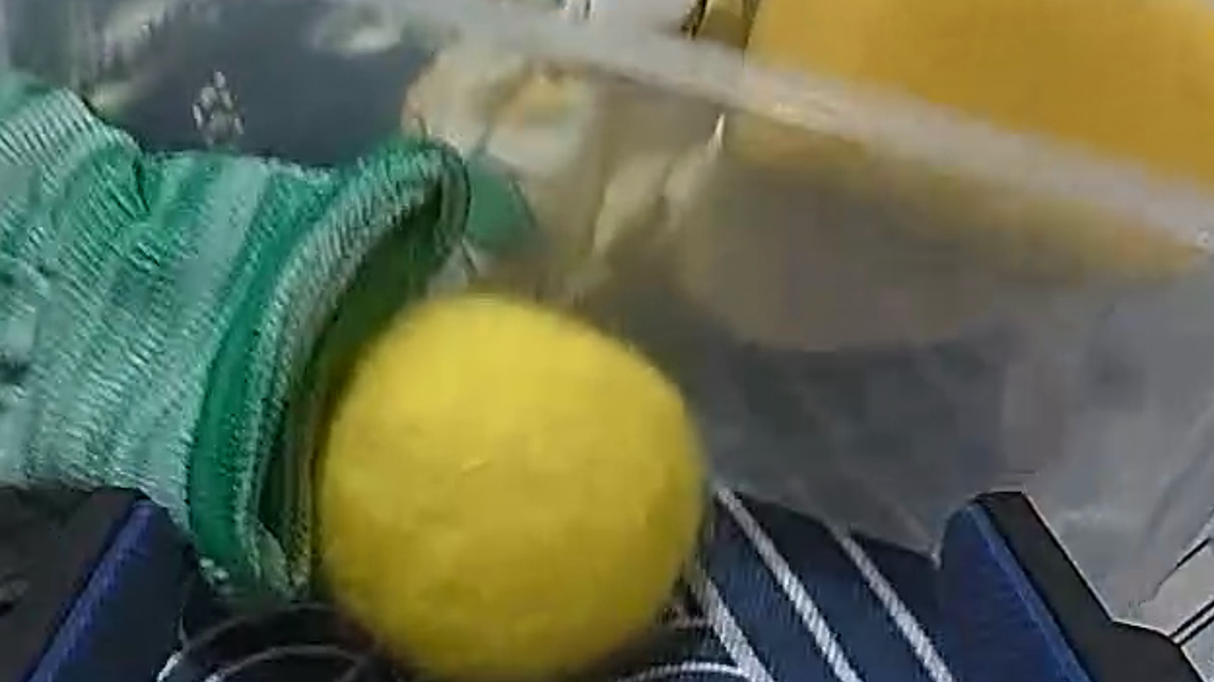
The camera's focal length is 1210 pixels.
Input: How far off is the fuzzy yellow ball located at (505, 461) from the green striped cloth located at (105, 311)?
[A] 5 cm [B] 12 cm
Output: [A] 5 cm
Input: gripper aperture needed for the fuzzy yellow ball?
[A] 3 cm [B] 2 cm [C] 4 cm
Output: [C] 4 cm
